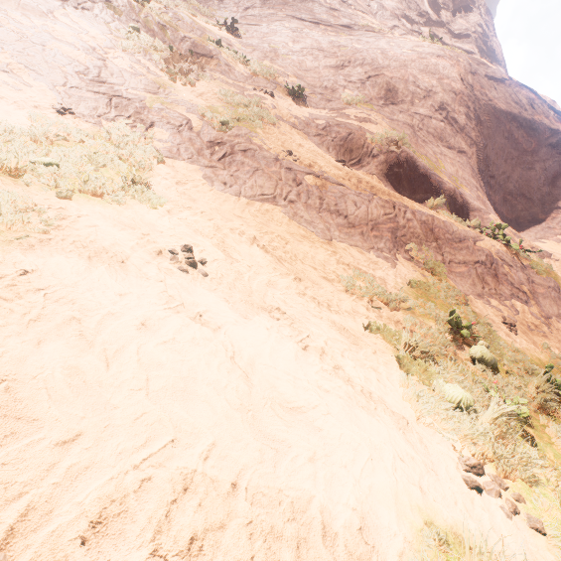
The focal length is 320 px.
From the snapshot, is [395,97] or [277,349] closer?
[277,349]

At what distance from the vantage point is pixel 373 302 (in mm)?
5348

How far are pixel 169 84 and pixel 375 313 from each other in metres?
8.06

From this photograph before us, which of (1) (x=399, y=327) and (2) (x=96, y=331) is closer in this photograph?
(2) (x=96, y=331)

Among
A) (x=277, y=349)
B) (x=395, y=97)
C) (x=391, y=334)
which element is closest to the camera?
(x=277, y=349)

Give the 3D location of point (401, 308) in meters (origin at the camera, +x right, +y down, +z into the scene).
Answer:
(2.11, 0.49, 5.58)

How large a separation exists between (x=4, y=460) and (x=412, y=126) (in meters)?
15.0

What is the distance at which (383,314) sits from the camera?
5084 mm

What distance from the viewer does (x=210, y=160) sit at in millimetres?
6968

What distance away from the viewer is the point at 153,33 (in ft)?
33.2

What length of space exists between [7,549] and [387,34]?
77.0 ft

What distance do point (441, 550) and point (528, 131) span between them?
837 inches

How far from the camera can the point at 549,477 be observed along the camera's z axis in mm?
3007

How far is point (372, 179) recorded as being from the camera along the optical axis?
975 cm

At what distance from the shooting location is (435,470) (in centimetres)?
251

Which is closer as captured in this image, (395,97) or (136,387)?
(136,387)

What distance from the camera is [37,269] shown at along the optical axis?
252cm

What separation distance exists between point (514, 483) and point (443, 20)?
3479cm

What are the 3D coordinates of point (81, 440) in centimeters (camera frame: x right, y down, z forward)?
(-99, 80, 158)

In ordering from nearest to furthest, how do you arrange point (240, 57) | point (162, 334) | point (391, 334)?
point (162, 334), point (391, 334), point (240, 57)

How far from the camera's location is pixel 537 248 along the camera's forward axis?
39.1 feet

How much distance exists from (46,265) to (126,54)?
28.4ft

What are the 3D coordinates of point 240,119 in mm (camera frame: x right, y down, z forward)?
(-1008, -4057, 7996)
